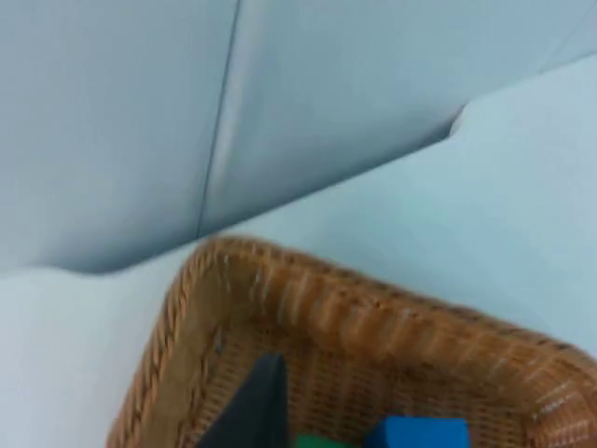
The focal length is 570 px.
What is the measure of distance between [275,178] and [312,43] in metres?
0.150

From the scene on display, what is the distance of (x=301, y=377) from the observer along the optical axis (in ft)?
1.265

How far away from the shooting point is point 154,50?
279 millimetres

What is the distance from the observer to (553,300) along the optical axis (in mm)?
481

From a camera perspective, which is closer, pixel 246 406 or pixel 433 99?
pixel 246 406

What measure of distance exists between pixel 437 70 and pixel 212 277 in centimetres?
26.0

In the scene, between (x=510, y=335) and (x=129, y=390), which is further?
(x=510, y=335)

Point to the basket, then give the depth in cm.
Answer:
[309,300], 37.7 cm

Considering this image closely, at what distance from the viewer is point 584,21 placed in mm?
565

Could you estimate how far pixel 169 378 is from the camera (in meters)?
0.322

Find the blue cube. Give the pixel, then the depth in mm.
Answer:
(417,435), 332 mm

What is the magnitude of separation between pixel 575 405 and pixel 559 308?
114 mm

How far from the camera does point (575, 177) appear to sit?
21.96 inches

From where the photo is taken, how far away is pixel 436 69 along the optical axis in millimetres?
471

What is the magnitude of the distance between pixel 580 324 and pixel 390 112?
0.236 meters

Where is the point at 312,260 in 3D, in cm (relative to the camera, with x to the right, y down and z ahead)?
(0.6, 1.7, 36.6)

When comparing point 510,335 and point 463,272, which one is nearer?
point 510,335

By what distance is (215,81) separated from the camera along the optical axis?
32.6 centimetres

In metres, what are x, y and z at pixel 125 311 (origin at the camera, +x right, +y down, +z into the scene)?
(-0.119, 0.051, 0.387)
